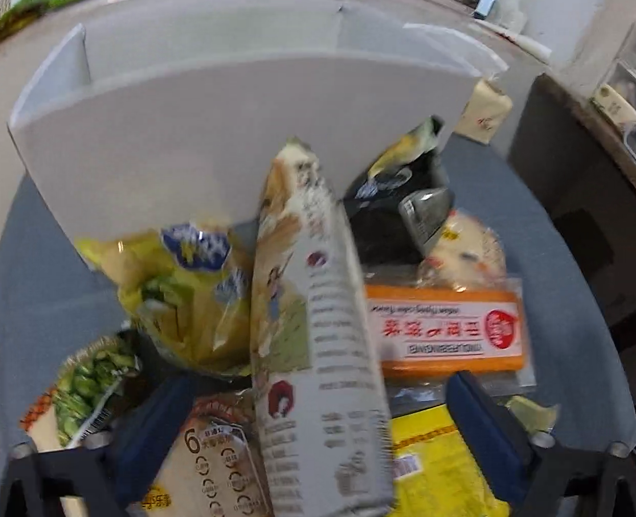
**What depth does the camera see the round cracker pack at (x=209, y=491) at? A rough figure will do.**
9 centimeters

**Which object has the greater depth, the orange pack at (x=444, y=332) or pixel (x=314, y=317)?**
the orange pack at (x=444, y=332)

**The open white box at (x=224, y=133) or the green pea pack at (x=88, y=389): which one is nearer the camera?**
the green pea pack

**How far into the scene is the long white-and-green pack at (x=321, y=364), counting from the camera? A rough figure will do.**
9 centimeters

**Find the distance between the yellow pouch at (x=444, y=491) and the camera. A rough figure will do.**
12 centimeters

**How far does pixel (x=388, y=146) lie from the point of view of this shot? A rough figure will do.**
21 centimeters

